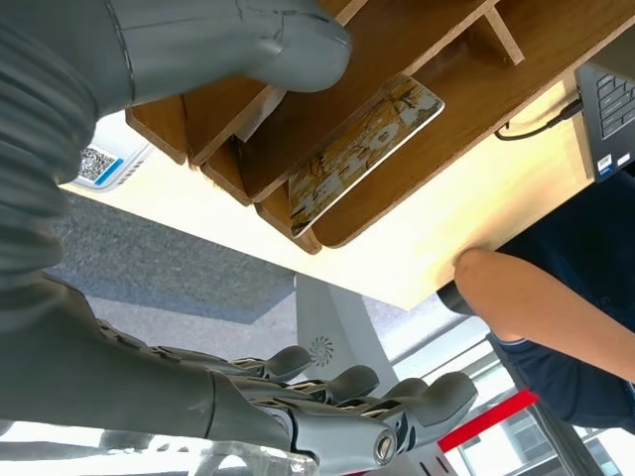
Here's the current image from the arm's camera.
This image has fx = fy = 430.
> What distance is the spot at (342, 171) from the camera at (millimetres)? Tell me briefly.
Estimated at 117 mm.
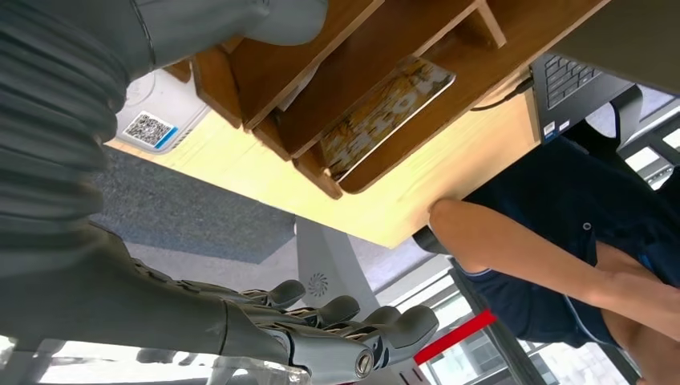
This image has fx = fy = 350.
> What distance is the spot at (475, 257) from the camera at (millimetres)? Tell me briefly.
Estimated at 502 mm.
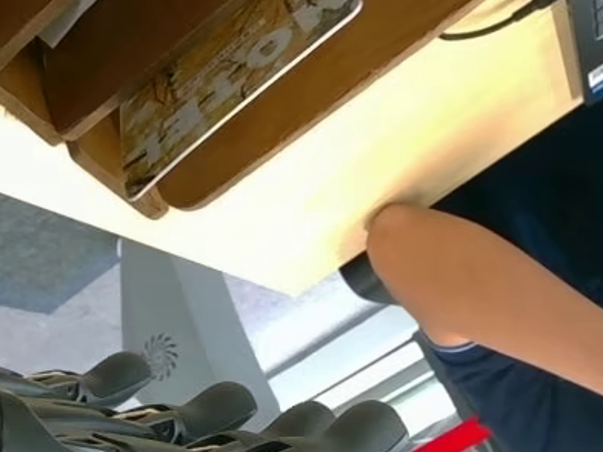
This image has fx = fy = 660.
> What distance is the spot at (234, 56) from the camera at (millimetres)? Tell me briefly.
Estimated at 121 mm.
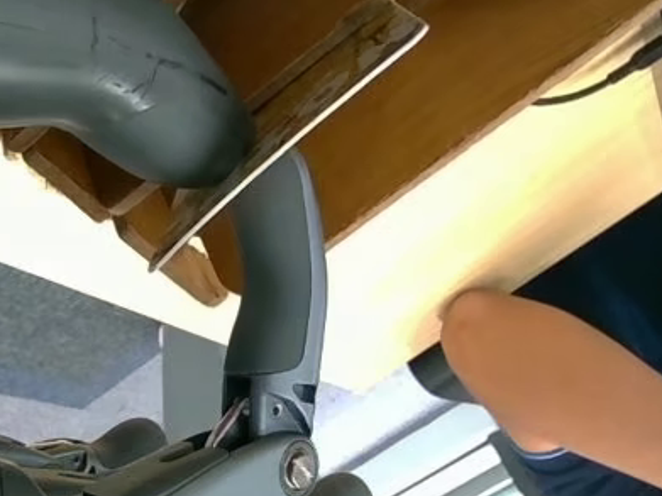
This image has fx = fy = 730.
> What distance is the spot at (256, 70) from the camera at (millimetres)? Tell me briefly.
Estimated at 136 mm.
